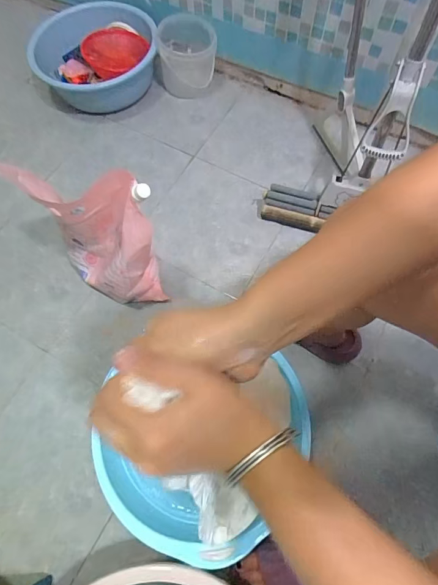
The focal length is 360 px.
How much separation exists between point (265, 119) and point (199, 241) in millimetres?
444

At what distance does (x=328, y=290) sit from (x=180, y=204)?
728mm

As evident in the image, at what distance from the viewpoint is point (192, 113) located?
105.4 cm

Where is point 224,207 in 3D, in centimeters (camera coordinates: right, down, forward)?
(1.5, -21.6, 90.9)

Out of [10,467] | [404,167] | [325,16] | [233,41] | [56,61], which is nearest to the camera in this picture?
[404,167]

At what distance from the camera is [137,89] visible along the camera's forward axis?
101.1 centimetres

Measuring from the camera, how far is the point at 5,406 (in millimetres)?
741

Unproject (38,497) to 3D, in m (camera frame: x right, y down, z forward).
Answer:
(-0.329, 0.373, 0.676)

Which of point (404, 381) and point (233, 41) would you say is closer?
point (404, 381)

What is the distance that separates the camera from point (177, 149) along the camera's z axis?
0.997 meters

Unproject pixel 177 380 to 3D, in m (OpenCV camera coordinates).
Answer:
(-0.027, 0.057, 0.237)

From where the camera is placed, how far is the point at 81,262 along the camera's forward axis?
2.596ft

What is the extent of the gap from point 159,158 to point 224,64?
1.183 ft

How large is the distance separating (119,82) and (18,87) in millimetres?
394

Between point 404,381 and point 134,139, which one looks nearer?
point 404,381

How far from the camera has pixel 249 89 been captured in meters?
1.058

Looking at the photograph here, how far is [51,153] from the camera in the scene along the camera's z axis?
41.60 inches

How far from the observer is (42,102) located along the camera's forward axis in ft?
3.654

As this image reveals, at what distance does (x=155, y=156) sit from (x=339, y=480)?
89.1 centimetres

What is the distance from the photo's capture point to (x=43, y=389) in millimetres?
755

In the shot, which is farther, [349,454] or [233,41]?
[233,41]

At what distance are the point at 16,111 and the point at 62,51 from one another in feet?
0.763

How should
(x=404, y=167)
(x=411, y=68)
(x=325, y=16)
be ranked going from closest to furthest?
(x=404, y=167)
(x=411, y=68)
(x=325, y=16)
